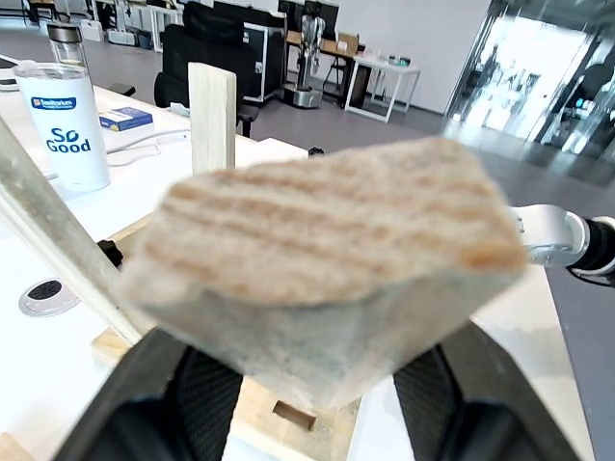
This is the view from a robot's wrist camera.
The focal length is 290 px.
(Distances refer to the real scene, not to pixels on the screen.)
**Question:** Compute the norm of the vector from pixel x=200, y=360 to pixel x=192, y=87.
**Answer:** 25.4 cm

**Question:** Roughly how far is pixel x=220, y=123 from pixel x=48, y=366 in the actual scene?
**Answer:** 26.2 cm

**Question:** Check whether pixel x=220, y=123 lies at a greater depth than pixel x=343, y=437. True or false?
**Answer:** true

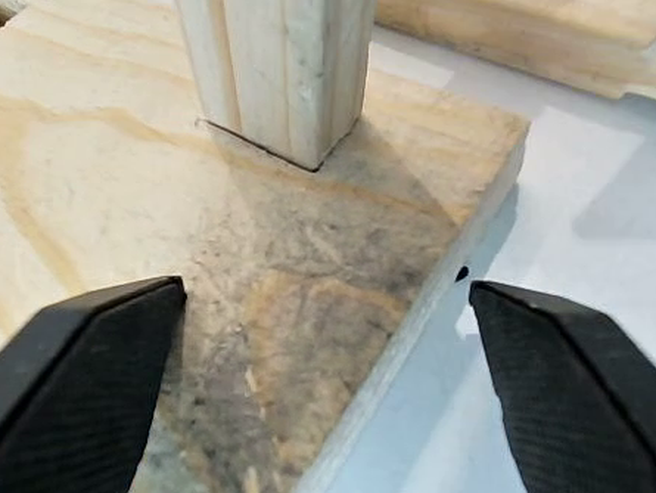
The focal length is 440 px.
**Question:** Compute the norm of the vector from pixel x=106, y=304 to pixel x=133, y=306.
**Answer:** 0.6 cm

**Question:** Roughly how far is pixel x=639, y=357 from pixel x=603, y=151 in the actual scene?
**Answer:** 10.4 cm

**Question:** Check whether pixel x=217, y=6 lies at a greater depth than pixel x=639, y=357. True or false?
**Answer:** true

